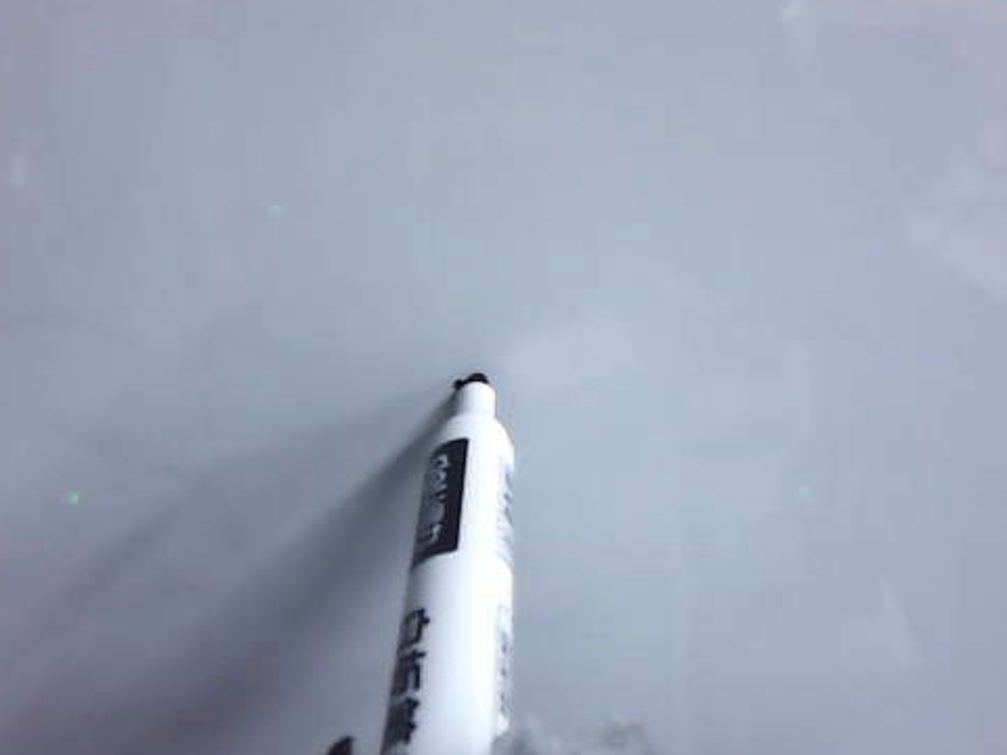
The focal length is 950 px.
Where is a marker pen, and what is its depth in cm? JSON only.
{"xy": [452, 672], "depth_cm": 11.1}
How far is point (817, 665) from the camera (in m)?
0.20
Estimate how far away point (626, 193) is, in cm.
17.2
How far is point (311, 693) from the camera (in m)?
0.21
